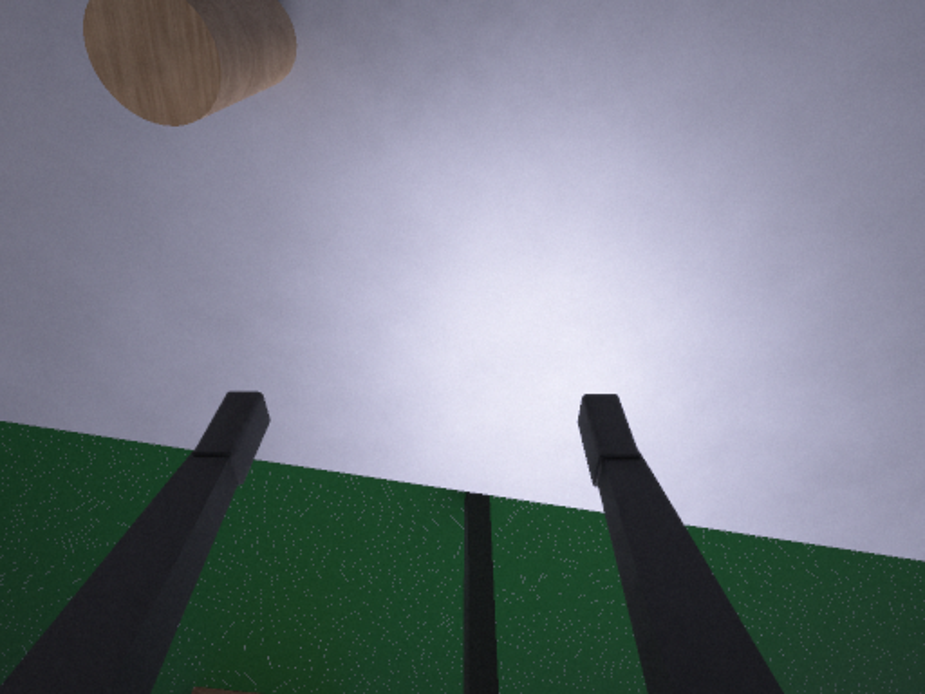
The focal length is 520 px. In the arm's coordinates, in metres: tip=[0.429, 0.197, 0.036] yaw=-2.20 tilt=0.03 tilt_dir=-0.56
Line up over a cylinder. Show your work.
Cylinder: pixel (186, 53)
Where the gripper would land: (443, 219)
Error right in the image ≈ -0.065 m
Error up in the image ≈ 0.074 m
Image right, in the arm's axes = (cos(yaw), sin(yaw)) = (cos(-2.20), sin(-2.20)) = (-0.589, -0.808)
Image up, in the arm's axes = (-sin(yaw), cos(yaw)) = (0.808, -0.589)
Move = error right × image right + error up × image up = -0.065 × (-0.589, -0.808) + 0.074 × (0.808, -0.589) = (0.098, 0.009) m
Goal = tip + move = (0.429, 0.197) + (0.098, 0.009) = (0.527, 0.206) m
Distance to move = √(0.098² + 0.009²) = 0.098 m
Lined up already (within 0.02 m)? 0.098 ≥ 0.02, so no
